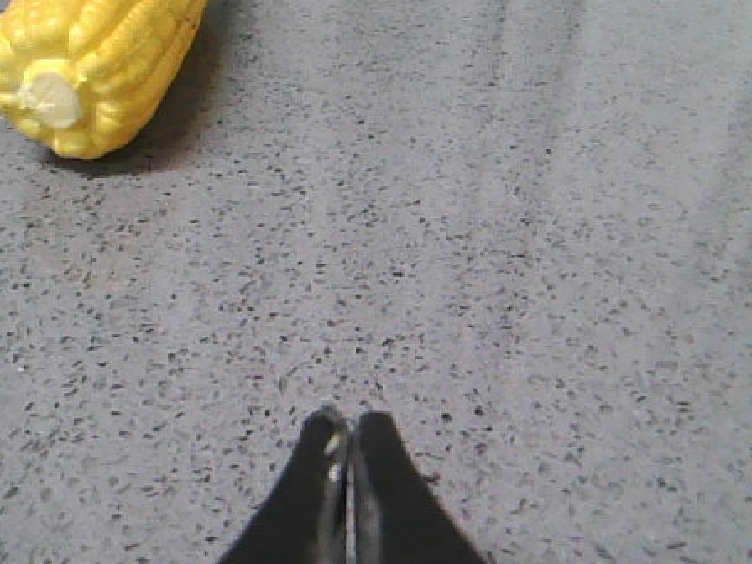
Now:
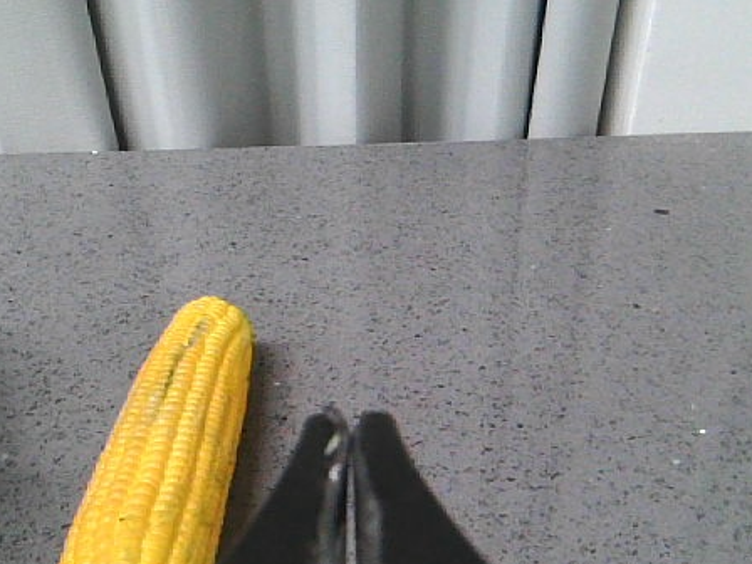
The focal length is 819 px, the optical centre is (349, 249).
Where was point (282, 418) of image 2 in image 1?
[246, 36]
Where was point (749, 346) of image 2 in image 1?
[748, 19]
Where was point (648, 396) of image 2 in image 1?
[641, 44]
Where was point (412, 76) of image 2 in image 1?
out of view
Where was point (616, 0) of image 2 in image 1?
out of view
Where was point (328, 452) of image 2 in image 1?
on the gripper
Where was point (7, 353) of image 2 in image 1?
out of view
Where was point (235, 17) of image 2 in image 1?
out of view
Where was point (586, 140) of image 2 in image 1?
out of view
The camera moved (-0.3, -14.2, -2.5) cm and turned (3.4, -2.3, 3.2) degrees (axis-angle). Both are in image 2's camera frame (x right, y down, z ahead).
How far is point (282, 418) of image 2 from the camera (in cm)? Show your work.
In image 1: (246, 36)
Lens distortion: small
With the camera's turn undone = (246, 36) rotated by (-3.4, 2.3, -3.2) degrees = (270, 93)
Shift in y = 93 - 418 = -325 px
Pixels from centre = 93 - 249 = -156 px
Depth = (focal length * move down - pixels from centre * move ahead) / shift = (819 * (-14.2) - (-156) * (-2.5)) / (-325) = (-11629.8 - 390) / (-325) = -12019.8 / (-325) = 37.0 cm
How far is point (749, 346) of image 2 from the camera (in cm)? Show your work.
In image 1: (748, 19)
Lens distortion: small
With the camera's turn undone = (748, 19) rotated by (-3.4, 2.3, -3.2) degrees = (771, 44)
Shift in y = 44 - 346 = -302 px
Pixels from centre = 44 - 249 = -205 px
Depth = (focal length * move down - pixels from centre * move ahead) / shift = (819 * (-14.2) - (-205) * (-2.5)) / (-302) = (-11629.8 - 512.5) / (-302) = -12142.3 / (-302) = 40.2 cm
